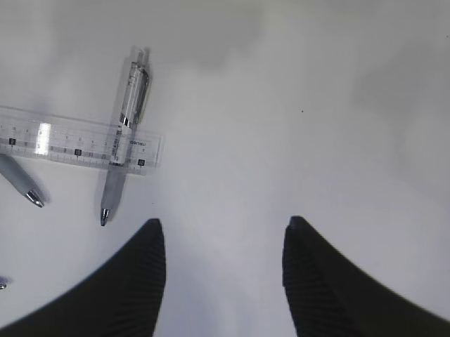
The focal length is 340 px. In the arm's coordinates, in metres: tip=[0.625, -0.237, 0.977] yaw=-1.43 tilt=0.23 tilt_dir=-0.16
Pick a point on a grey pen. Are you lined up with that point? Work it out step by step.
Grey pen: pixel (11, 170)
Going straight down, the gripper lands at: (204, 140)
Offset right in the image ~ -0.154 m
Offset up in the image ~ -0.021 m
Image right, in the arm's axes = (cos(yaw), sin(yaw)) = (cos(-1.43), sin(-1.43)) = (0.140, -0.990)
Image up, in the arm's axes = (-sin(yaw), cos(yaw)) = (0.990, 0.140)
Move = offset right * image right + offset up * image up = -0.154 * (0.140, -0.990) + (-0.021) * (0.990, 0.140) = (-0.042, 0.150) m
Target = tip + move = (0.625, -0.237) + (-0.042, 0.150) = (0.583, -0.087) m
Length of the move = sqrt((-0.042)**2 + 0.150**2) = 0.156 m
Lined up (within 0.02 m)? 0.156 >= 0.02, so no
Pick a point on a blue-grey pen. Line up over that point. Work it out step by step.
Blue-grey pen: pixel (136, 91)
Going straight down, the gripper lands at: (204, 140)
Offset right in the image ~ -0.055 m
Offset up in the image ~ 0.042 m
Image right, in the arm's axes = (cos(yaw), sin(yaw)) = (cos(-1.43), sin(-1.43)) = (0.140, -0.990)
Image up, in the arm's axes = (-sin(yaw), cos(yaw)) = (0.990, 0.140)
Move = offset right * image right + offset up * image up = -0.055 * (0.140, -0.990) + 0.042 * (0.990, 0.140) = (0.034, 0.060) m
Target = tip + move = (0.625, -0.237) + (0.034, 0.060) = (0.659, -0.177) m
Length of the move = sqrt(0.034**2 + 0.060**2) = 0.069 m
Already lined up (within 0.02 m)? 0.069 >= 0.02, so no
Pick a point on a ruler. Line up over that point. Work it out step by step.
Ruler: pixel (30, 133)
Going straight down, the gripper lands at: (204, 140)
Offset right in the image ~ -0.139 m
Offset up in the image ~ 0.009 m
Image right, in the arm's axes = (cos(yaw), sin(yaw)) = (cos(-1.43), sin(-1.43)) = (0.140, -0.990)
Image up, in the arm's axes = (-sin(yaw), cos(yaw)) = (0.990, 0.140)
Move = offset right * image right + offset up * image up = -0.139 * (0.140, -0.990) + 0.009 * (0.990, 0.140) = (-0.011, 0.139) m
Target = tip + move = (0.625, -0.237) + (-0.011, 0.139) = (0.614, -0.098) m
Length of the move = sqrt((-0.011)**2 + 0.139**2) = 0.139 m
Already lined up (within 0.02 m)? 0.139 >= 0.02, so no
